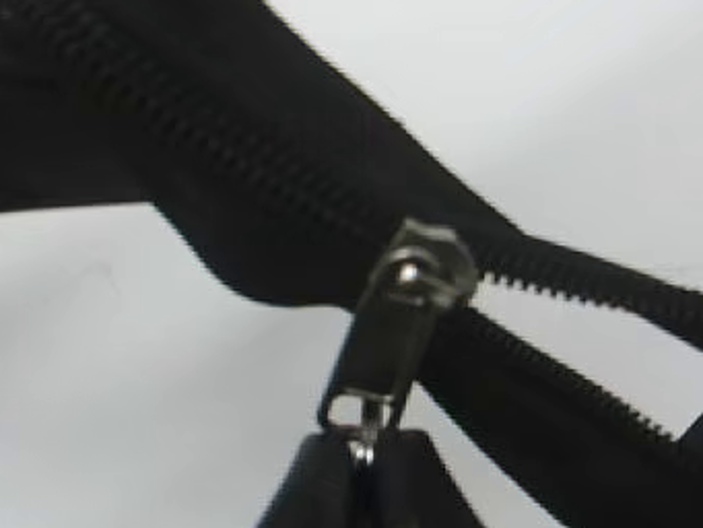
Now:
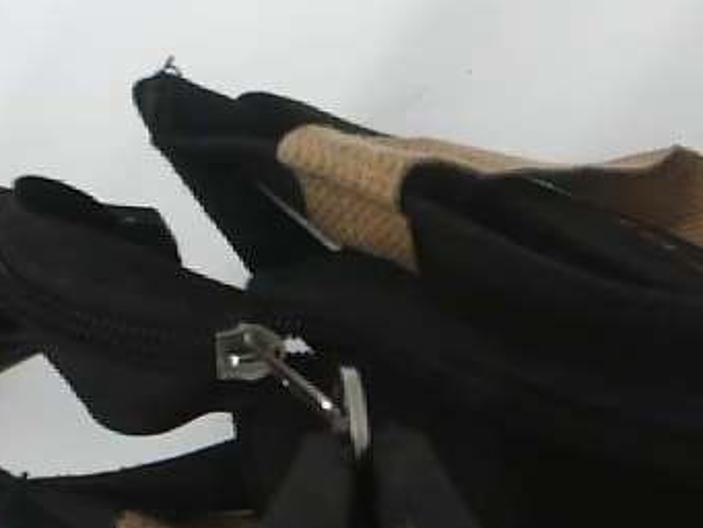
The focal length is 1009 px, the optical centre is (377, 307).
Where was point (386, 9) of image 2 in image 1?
[694, 107]
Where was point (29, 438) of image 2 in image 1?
[78, 417]
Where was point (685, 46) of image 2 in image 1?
out of view
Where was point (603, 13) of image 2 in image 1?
out of view
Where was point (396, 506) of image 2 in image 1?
on the gripper
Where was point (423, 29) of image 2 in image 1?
out of view
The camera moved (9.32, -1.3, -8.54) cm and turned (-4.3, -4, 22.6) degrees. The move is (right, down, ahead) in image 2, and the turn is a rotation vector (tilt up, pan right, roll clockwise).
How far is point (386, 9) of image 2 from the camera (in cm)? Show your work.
Same point in image 1: (694, 107)
Lens distortion: small
Corrected for the turn = (694, 107) rotated by (4.3, 4, -22.6) degrees = (657, -103)
Shift in x = 657 - 386 = 271 px
Pixels from centre = 657 - 377 = 280 px
Depth = (focal length * move right - pixels from centre * move ahead) / shift = (1009 * 9.32 - 280 * (-8.54)) / 271 = (9403.88 - (-2391.2)) / 271 = 11795.08 / 271 = 43.5 cm
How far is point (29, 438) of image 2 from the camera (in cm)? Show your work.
Same point in image 1: (78, 417)
Lens distortion: small
Corrected for the turn = (78, 417) rotated by (4.3, 4, -22.6) degrees = (202, 432)
Shift in x = 202 - 29 = 173 px
Pixels from centre = 202 - 377 = -175 px
Depth = (focal length * move right - pixels from centre * move ahead) / shift = (1009 * 9.32 - (-175) * (-8.54)) / 173 = (9403.88 - 1494.5) / 173 = 7909.38 / 173 = 45.7 cm
